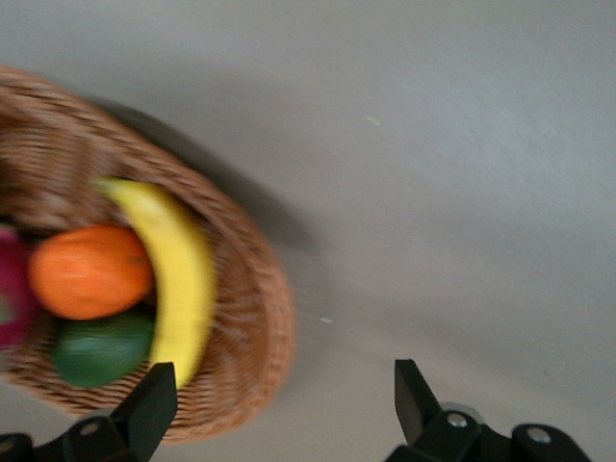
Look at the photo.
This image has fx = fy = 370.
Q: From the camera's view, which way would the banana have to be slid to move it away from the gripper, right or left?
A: left
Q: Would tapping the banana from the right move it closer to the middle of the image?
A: no
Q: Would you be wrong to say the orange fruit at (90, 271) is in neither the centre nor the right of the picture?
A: no
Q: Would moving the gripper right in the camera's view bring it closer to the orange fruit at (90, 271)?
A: no
